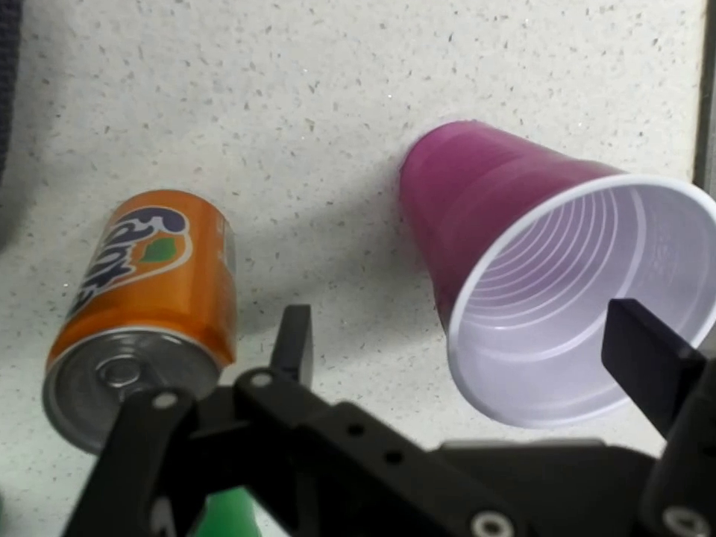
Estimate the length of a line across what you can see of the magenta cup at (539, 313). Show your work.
Real size ≈ 8.6 cm
Opposite edges: (508, 424), (584, 160)
Apparent size = √((584 − 508)² + (424 − 160)²) = 275 px
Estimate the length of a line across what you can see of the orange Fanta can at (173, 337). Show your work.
Real size ≈ 5.6 cm
Opposite edges: (76, 294), (230, 363)
Apparent size = √((230 − 76)² + (363 − 294)²) = 169 px
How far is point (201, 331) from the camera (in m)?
0.17
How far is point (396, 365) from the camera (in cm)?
32.4
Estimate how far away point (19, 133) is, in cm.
21.9
